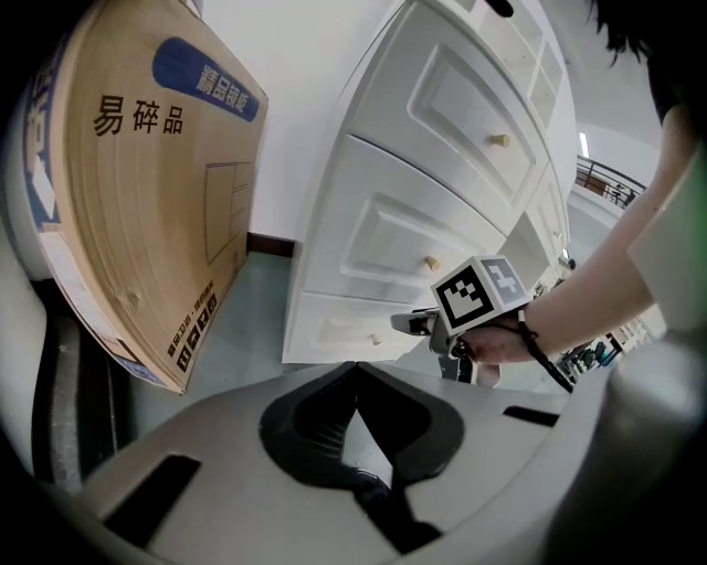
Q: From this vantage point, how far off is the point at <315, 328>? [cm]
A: 33.4 centimetres
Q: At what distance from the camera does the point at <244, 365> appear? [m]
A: 0.376 metres
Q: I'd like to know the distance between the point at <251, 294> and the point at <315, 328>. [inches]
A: 15.3 inches
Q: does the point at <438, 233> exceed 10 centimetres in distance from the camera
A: yes
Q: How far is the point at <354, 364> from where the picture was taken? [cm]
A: 10.0 centimetres
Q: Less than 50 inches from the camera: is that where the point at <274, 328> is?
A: yes
